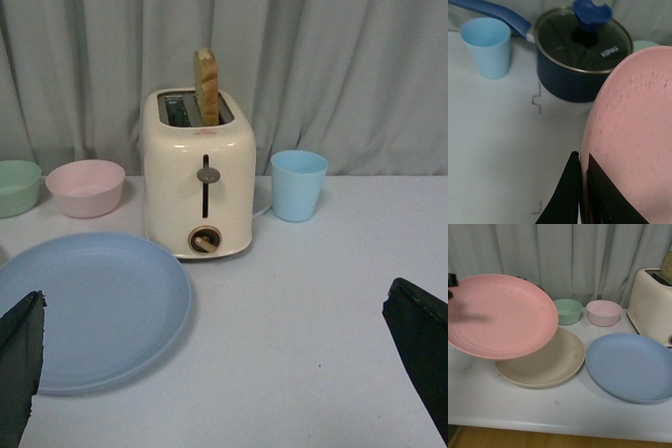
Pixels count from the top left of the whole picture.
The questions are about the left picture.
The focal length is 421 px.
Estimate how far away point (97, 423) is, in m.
0.344
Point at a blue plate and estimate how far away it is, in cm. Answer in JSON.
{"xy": [85, 306], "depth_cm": 45.4}
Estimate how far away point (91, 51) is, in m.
0.577
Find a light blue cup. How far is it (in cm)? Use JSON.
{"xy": [297, 185], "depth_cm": 55.9}
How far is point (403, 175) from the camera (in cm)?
70.3
